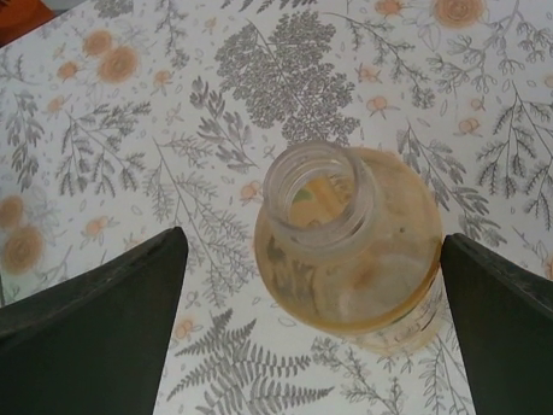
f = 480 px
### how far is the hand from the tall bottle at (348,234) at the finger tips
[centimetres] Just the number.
2.7

